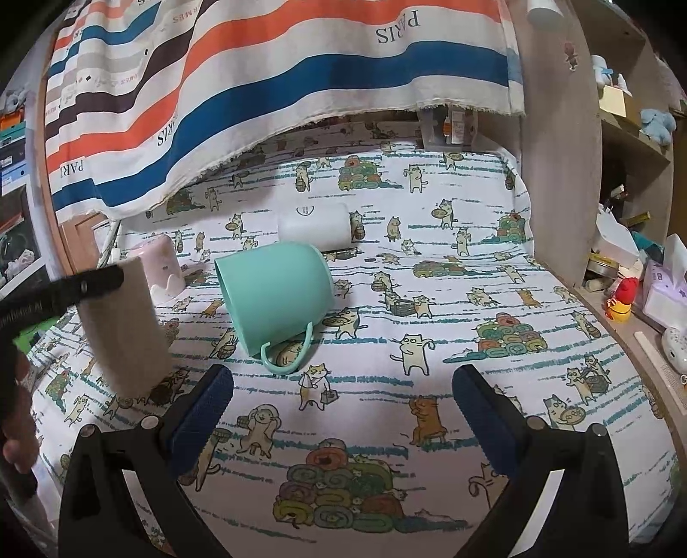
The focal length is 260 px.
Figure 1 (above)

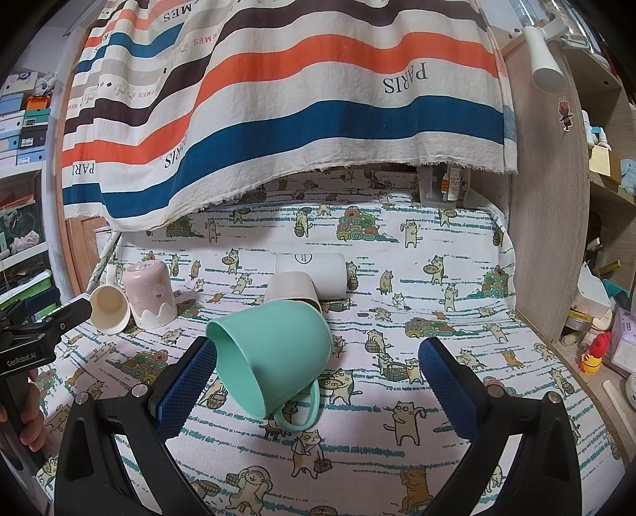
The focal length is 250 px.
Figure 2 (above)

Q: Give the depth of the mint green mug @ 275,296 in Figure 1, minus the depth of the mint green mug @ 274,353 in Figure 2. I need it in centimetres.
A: 2.9 centimetres.
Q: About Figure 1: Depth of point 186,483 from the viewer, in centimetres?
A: Around 11.9 centimetres.
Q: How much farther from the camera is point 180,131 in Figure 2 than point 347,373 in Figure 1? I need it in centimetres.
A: 19.6 centimetres.
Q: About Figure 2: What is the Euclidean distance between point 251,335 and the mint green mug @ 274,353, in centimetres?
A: Around 2.1 centimetres.
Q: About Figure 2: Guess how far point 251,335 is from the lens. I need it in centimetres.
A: Around 16.9 centimetres.
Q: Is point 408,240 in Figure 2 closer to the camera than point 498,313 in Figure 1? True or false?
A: False.
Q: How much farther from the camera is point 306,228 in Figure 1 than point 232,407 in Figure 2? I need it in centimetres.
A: 19.2 centimetres.
